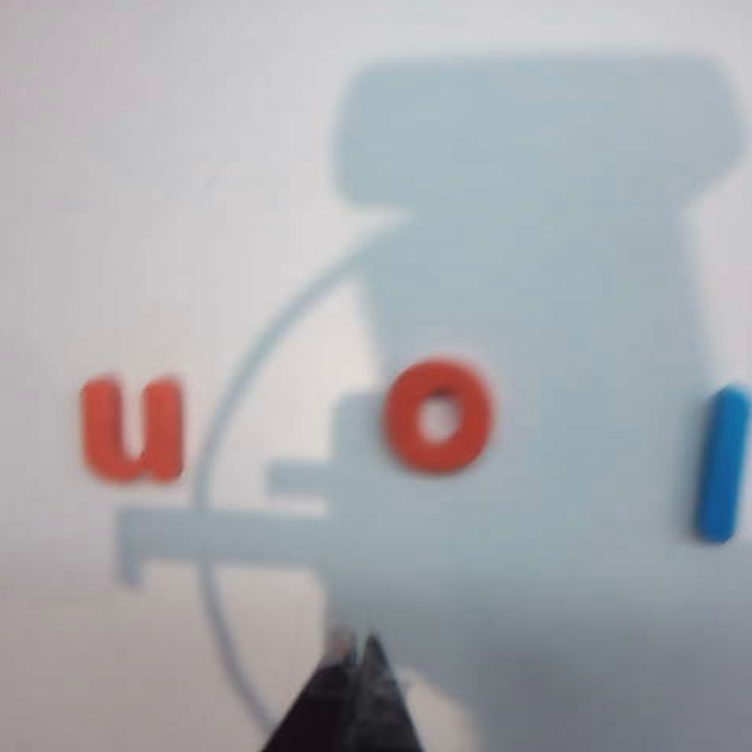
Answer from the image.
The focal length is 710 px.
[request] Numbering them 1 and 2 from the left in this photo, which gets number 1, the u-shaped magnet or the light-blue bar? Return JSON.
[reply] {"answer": "the u-shaped magnet"}
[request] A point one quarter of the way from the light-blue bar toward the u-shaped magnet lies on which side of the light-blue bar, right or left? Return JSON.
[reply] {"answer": "left"}
